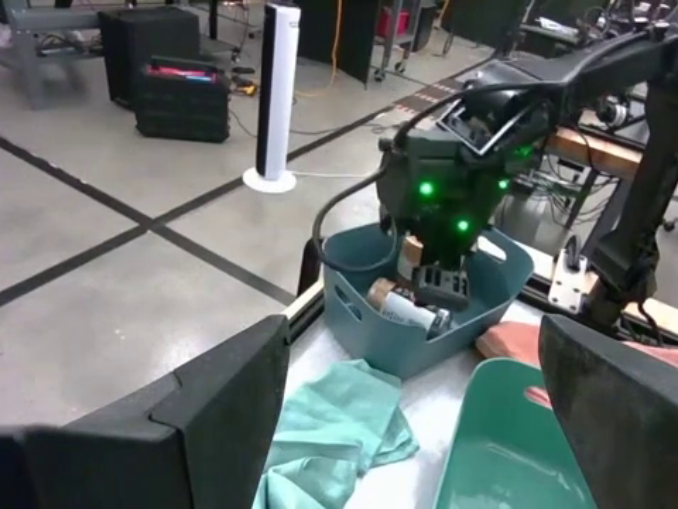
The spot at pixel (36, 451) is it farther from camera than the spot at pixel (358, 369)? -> No.
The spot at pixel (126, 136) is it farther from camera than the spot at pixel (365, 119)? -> No.
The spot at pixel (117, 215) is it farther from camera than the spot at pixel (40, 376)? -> Yes.
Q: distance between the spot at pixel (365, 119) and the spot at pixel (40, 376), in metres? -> 2.95
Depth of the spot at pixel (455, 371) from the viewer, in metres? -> 0.60
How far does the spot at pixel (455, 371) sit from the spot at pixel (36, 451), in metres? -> 0.60
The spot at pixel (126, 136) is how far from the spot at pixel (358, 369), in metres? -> 2.81
